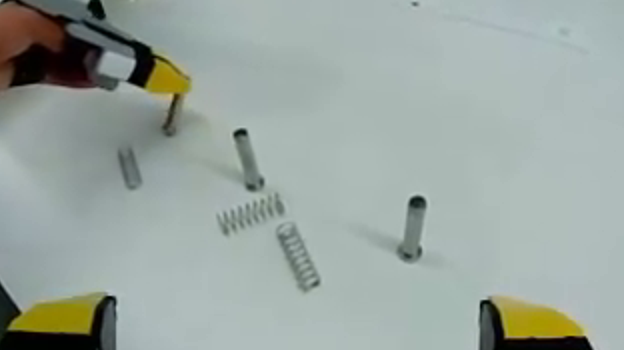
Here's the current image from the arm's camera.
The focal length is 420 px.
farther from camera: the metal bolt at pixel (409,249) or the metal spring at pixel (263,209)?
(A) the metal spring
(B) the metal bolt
(A) the metal spring
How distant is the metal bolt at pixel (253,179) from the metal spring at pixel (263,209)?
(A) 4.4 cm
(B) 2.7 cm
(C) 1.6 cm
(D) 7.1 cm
(B) 2.7 cm
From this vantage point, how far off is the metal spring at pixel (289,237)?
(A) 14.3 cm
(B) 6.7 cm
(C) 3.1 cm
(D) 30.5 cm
(D) 30.5 cm
